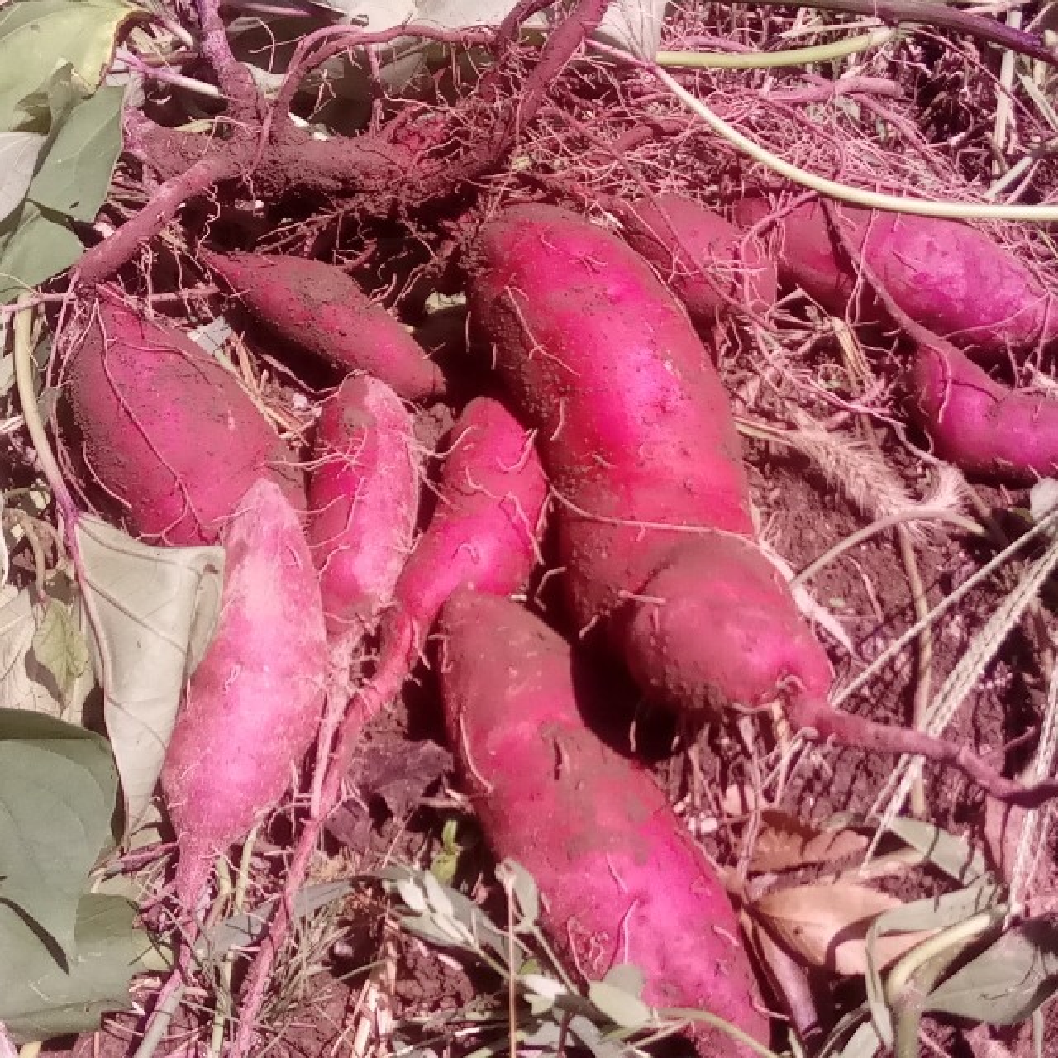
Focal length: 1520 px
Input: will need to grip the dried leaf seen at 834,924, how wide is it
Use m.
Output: 0.029 metres
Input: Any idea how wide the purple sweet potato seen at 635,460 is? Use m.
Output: 0.070 metres
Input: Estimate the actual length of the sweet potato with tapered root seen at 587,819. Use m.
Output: 0.191 metres
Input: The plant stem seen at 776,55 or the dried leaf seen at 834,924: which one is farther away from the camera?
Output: The plant stem
